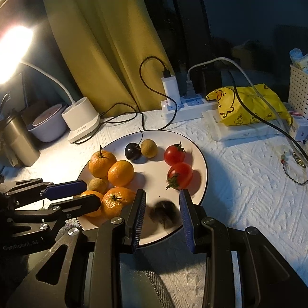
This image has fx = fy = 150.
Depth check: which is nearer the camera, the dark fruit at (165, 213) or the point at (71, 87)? the dark fruit at (165, 213)
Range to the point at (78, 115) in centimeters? 34.7 cm
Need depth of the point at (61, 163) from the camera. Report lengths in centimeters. 28.9 cm
